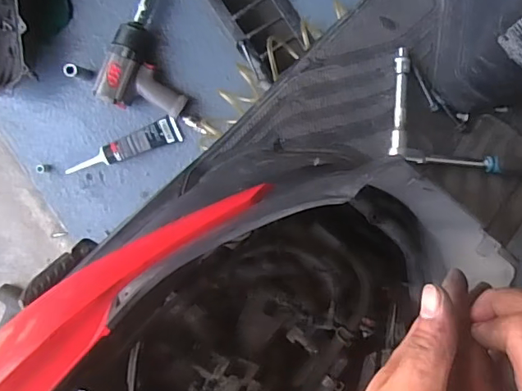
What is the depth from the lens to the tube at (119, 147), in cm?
102.0
